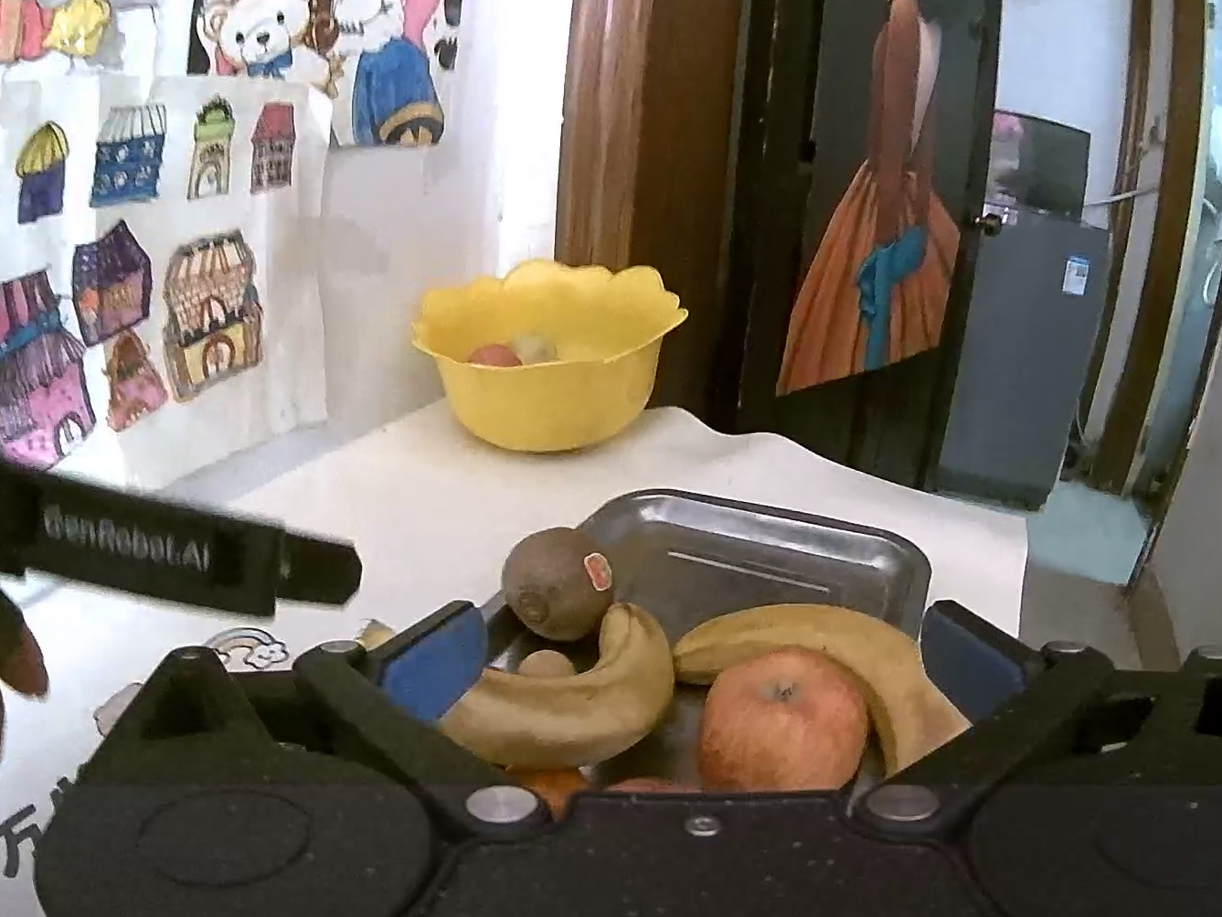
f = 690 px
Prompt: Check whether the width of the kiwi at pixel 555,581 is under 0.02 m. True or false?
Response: false

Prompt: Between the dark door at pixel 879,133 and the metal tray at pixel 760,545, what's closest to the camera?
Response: the metal tray

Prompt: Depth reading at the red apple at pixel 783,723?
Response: roughly 0.22 m

